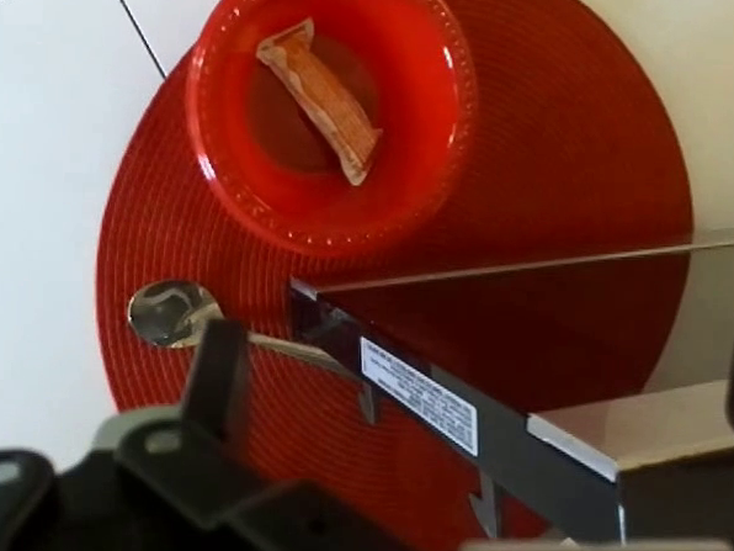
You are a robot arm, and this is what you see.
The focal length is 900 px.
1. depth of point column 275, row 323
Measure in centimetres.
About 49.1 centimetres.
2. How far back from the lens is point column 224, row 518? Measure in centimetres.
About 9.4 centimetres.
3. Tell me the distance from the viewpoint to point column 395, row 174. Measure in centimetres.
About 48.0 centimetres.
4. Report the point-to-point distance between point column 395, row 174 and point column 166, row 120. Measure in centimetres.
About 12.3 centimetres.
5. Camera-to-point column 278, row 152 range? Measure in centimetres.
About 47.2 centimetres.
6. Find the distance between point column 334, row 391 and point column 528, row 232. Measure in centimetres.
About 14.9 centimetres.
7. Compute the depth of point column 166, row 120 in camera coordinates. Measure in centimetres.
About 45.0 centimetres.
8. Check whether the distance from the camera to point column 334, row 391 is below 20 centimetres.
No.
